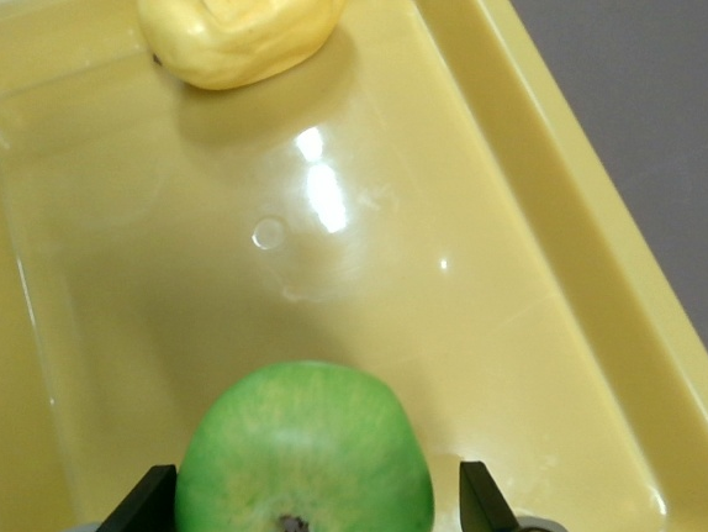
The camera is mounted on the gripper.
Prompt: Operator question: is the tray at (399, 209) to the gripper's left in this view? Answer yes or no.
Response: No

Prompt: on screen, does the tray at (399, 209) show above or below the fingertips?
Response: The tray at (399, 209) appears above the fingertips in the 2D image.

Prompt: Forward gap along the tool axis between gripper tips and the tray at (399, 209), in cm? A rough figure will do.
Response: 6 centimetres in the pointing direction.

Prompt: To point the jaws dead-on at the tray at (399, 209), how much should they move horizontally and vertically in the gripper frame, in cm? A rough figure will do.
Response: It's 3 centimetres right and 9 centimetres up in the gripper's frame.

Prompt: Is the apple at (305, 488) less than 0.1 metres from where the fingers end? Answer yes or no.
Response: Yes

